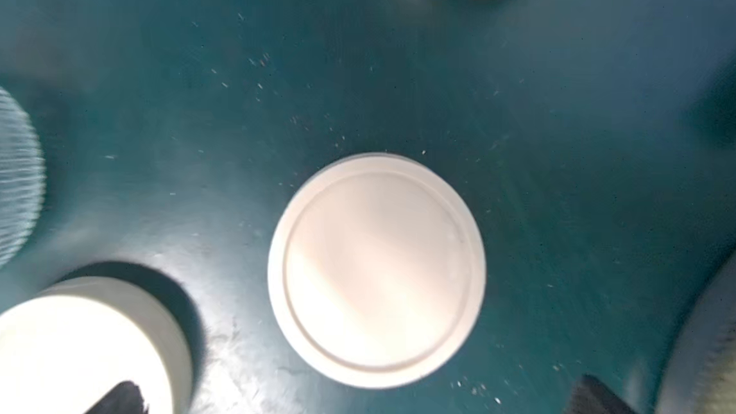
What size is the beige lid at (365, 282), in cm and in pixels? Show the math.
Physical size ≈ 8.1 cm
Opposite edges: (298, 355), (453, 190)
Apparent size = √((453 - 298)² + (355 - 190)²) = 226 px
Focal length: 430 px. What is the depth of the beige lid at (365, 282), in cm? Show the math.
Depth = focal length · physical size / apparent size = 430 · 8.1 / 226 = 15.4 cm
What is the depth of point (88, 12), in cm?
17.2
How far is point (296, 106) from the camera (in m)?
0.174
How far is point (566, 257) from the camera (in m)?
0.177
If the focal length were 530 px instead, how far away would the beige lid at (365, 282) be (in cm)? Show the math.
Depth = focal length · physical size / apparent size = 530 · 8.1 / 226 = 19.0 cm
